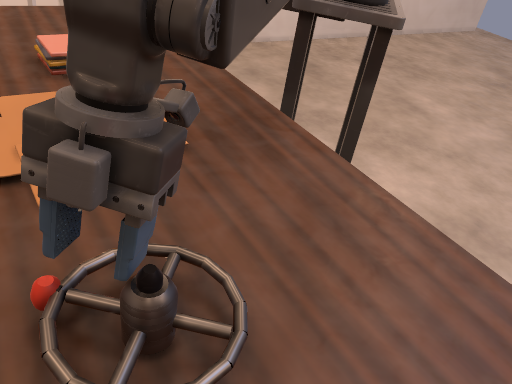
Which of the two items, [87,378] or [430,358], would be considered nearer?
[87,378]

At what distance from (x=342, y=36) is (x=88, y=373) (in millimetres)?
4046

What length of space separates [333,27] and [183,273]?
3.813 m

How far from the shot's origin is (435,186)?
2123mm

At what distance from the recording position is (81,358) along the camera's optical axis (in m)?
0.351

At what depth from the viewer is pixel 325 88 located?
9.637 feet

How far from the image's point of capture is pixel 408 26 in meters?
4.399

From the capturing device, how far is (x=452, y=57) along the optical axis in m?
4.012

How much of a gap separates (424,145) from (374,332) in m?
2.238

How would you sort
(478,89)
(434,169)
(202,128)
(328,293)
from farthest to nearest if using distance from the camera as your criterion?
(478,89), (434,169), (202,128), (328,293)

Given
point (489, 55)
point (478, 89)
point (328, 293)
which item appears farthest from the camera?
point (489, 55)

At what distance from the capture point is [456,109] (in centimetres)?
298.2

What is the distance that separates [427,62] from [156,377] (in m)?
3.933

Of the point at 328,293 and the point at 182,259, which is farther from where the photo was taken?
the point at 328,293

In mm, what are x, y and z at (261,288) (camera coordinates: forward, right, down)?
(438, 5, 94)

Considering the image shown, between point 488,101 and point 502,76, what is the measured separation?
29.90 inches

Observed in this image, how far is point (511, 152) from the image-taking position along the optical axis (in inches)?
100.81

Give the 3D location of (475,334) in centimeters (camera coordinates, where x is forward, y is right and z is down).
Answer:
(43.1, 20.9, 13.6)

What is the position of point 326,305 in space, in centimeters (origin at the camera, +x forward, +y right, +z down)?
(43.3, 6.8, 10.9)

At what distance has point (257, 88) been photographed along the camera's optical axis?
2767 millimetres

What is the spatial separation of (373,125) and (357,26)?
182.5cm

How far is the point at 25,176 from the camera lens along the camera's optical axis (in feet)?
1.006

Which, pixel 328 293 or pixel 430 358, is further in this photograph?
pixel 328 293
